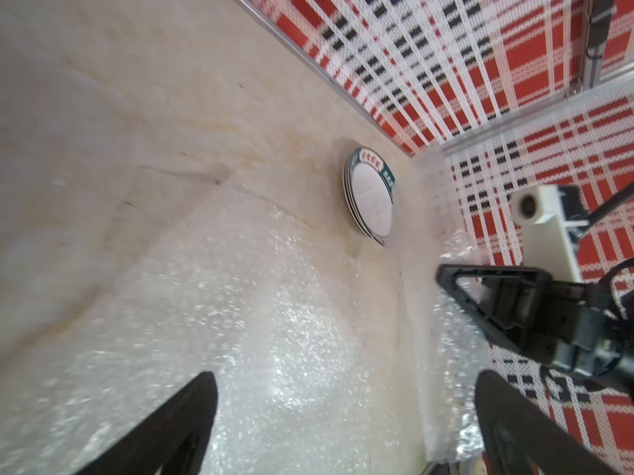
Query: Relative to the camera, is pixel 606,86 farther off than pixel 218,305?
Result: Yes
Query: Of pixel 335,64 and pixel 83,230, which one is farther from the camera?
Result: Pixel 335,64
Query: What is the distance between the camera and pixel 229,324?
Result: 28.8 cm
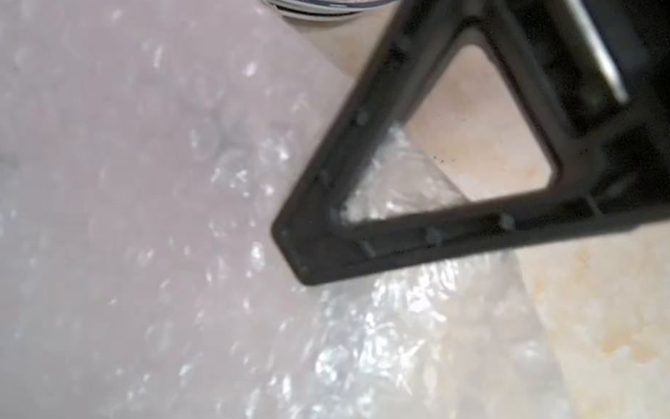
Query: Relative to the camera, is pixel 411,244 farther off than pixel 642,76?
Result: Yes
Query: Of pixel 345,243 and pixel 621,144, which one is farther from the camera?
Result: Pixel 345,243
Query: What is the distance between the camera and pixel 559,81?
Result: 8.5 cm
